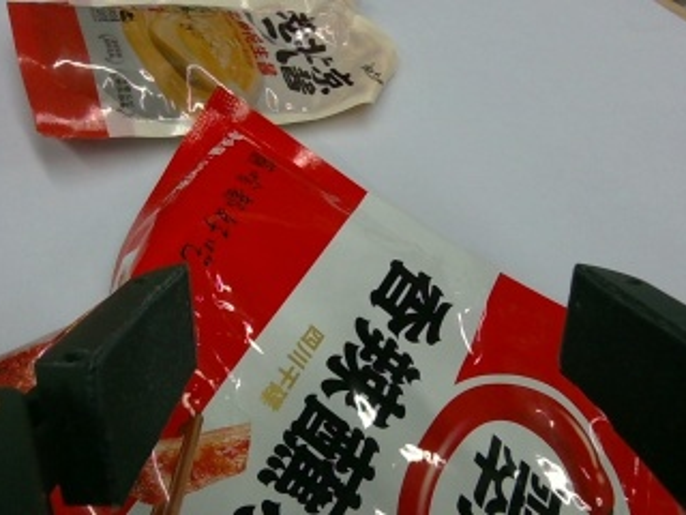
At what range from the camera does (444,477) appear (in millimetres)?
128

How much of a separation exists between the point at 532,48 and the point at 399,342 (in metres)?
0.220

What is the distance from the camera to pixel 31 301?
0.439 feet

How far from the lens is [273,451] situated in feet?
0.382

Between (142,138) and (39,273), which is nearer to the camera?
(39,273)

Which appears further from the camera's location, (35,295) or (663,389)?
(35,295)

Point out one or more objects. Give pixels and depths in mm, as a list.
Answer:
- red-and-white pouch [389,355]: 142 mm
- orange spouted pouch [209,56]: 183 mm

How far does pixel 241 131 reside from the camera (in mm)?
168

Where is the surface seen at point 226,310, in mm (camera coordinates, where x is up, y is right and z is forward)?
(-14, -31, 125)

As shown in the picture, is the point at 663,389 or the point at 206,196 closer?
the point at 663,389

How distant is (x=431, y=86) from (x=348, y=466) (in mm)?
184

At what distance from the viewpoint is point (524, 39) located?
279 mm

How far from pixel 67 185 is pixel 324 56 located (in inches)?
5.09

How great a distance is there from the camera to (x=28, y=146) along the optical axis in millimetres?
163

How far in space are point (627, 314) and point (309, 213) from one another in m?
0.096

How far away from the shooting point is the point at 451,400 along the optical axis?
0.141m

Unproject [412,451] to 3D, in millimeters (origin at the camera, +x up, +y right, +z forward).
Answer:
(-54, 19, 129)

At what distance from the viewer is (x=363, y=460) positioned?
0.124m
